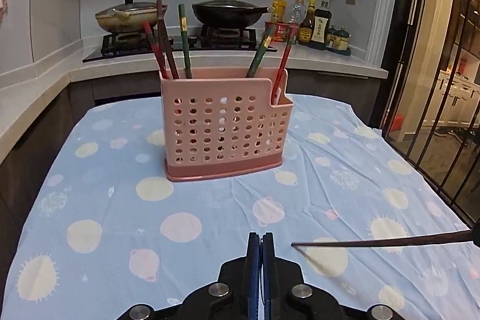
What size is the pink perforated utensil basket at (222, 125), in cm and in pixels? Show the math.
True size ≈ 15.9 cm
Edge pixels: (225, 67), (231, 175)
Apparent size = √((231 − 225)² + (175 − 67)²) = 108 px
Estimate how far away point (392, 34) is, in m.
0.981
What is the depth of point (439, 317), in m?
0.209
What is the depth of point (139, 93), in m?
0.775
